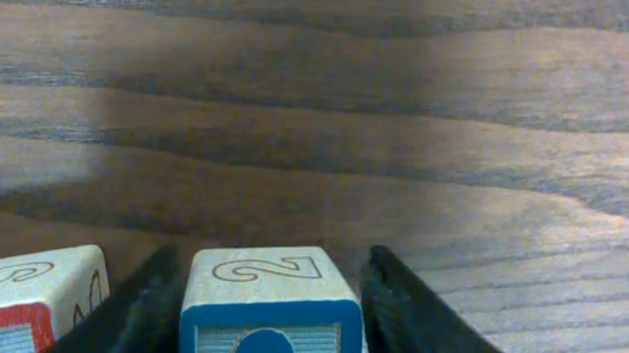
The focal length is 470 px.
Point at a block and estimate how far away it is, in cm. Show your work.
Location: (270, 303)
Endpoints: (182, 306), (359, 306)
Span in pixels = 359 - 182 = 177 px
Real span ≈ 2.8 cm
Depth = focal length * real span / span in pixels = 470 * 2.8 / 177 = 7.4 cm
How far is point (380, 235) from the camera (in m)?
0.107
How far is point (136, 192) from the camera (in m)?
0.102
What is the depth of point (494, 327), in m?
0.109
